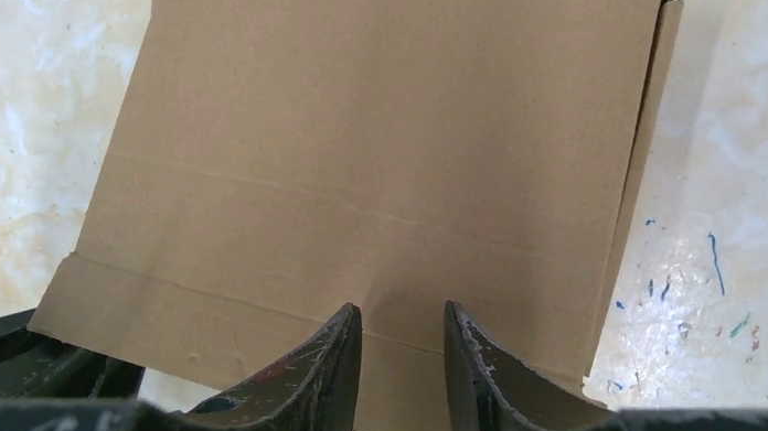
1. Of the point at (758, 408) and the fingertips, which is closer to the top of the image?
The fingertips
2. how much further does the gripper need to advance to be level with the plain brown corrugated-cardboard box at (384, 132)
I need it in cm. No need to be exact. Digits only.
6
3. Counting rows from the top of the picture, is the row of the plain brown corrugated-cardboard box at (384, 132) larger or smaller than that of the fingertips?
Smaller
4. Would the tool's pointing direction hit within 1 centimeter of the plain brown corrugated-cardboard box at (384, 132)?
Nope
